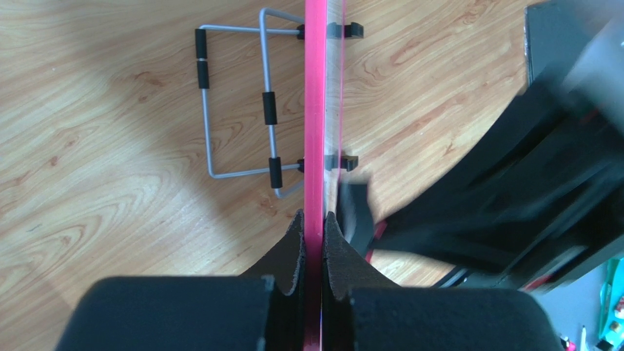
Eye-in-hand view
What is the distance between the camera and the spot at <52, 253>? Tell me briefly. Looks like 30.5 cm.
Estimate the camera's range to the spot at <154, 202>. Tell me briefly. Approximately 33.0 cm.
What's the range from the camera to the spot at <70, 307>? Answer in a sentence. It's about 32.2 cm away.
